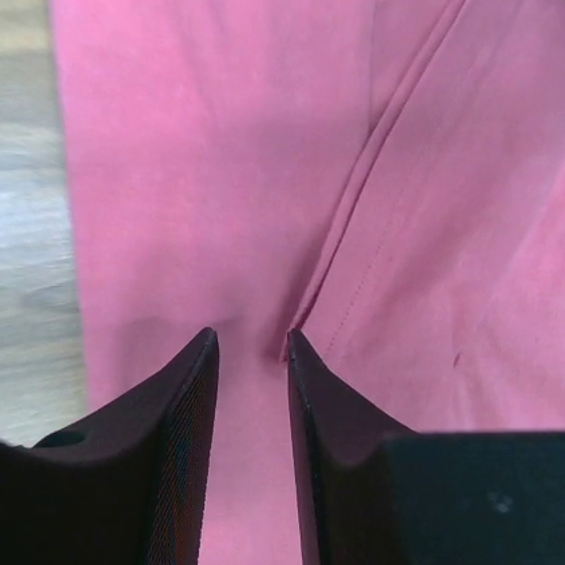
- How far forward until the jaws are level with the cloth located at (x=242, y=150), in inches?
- It's 2.5 inches.
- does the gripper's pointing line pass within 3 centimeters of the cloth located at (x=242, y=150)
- yes
